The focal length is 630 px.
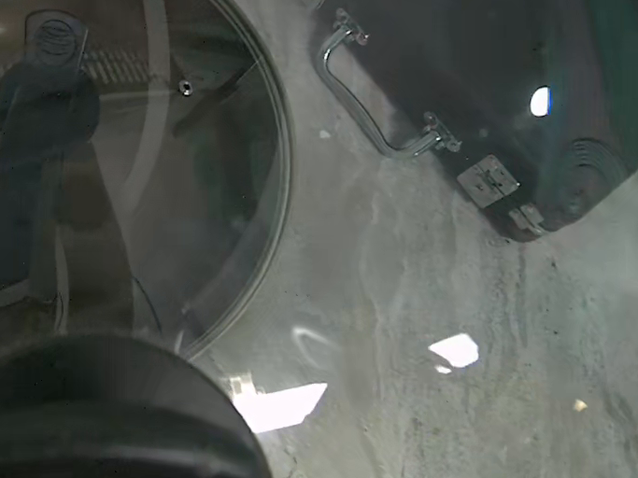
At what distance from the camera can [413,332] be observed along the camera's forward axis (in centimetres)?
51.3

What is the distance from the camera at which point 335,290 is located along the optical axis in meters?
0.499

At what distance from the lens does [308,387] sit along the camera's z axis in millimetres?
467

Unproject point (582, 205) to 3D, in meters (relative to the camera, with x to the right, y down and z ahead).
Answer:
(0.176, -0.027, 0.551)

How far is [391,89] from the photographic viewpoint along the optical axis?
21.96 inches

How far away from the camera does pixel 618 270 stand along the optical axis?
0.601m

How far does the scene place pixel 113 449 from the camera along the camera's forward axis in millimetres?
72

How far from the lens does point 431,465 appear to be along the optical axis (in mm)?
486

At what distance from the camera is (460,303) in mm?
536

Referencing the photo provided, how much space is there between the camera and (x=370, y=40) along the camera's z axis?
0.553 metres

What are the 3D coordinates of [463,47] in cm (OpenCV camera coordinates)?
(10.1, -13.8, 53.2)

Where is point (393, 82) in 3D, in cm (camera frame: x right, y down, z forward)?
(5.5, -12.1, 55.6)
